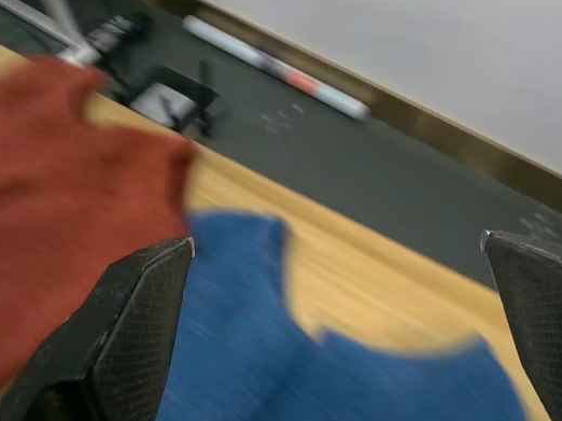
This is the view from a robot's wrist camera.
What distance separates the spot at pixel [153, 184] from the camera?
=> 25.4cm
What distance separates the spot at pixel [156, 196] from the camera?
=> 25.1cm
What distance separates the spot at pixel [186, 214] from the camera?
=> 25.1cm
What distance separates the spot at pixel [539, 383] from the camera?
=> 7.9cm
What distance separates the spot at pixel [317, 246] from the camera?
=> 24.3cm
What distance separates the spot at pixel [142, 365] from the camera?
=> 7.4cm
